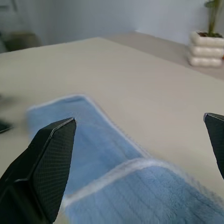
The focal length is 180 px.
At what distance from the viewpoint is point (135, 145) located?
0.246 m

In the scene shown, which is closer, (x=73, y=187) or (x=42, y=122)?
(x=73, y=187)

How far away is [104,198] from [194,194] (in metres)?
0.088

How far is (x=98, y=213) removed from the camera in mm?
170

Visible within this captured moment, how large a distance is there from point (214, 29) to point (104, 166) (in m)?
0.607

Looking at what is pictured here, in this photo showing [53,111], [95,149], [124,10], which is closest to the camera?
[95,149]

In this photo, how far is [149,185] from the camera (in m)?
0.184

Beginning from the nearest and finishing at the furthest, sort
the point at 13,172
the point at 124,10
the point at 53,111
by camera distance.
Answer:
the point at 13,172 → the point at 53,111 → the point at 124,10

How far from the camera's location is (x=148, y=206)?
17.0 centimetres

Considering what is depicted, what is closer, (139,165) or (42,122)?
(139,165)

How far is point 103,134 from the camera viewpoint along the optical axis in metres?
0.259

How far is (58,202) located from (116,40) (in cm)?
77.6

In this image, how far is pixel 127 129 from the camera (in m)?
0.279

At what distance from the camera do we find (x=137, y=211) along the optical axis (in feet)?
0.549

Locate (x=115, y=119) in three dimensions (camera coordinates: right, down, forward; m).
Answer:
(0.006, 0.012, 0.300)

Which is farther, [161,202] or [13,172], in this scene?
[161,202]

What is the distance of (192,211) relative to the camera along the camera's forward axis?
16.2 cm

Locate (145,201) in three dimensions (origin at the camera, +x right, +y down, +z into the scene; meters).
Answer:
(0.032, 0.085, 0.173)

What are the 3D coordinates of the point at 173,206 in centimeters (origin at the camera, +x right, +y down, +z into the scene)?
(5.7, 8.7, 16.7)

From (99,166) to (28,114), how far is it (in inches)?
6.68

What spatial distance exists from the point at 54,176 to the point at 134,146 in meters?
0.183

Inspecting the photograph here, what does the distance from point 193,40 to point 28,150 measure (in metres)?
0.545

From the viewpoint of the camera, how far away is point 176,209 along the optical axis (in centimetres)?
16.4
